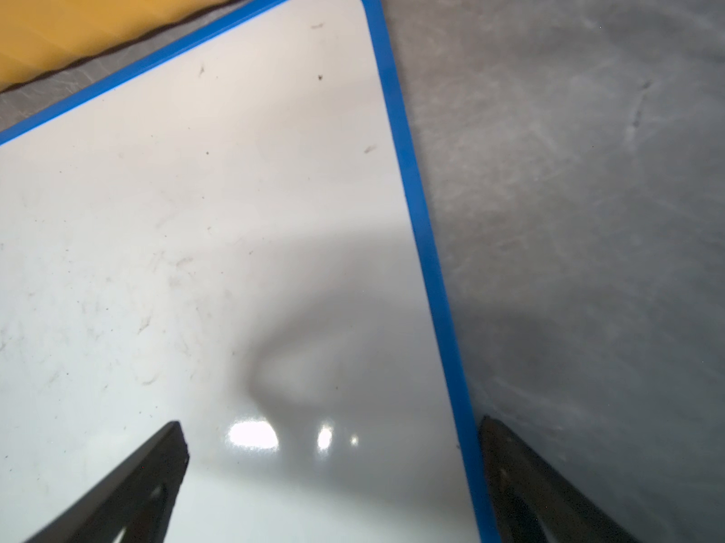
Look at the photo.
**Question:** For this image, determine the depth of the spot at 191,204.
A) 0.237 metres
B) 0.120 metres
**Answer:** B) 0.120 metres

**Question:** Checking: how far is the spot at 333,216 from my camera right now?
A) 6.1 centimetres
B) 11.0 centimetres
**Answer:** B) 11.0 centimetres

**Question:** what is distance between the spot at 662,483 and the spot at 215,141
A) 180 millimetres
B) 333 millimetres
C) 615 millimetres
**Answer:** A) 180 millimetres

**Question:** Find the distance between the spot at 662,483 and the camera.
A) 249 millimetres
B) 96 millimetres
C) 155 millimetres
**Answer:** B) 96 millimetres

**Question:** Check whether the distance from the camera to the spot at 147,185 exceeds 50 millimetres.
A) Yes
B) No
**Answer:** A) Yes

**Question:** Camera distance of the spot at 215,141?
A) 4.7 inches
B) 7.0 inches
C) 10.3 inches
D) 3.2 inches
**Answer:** A) 4.7 inches

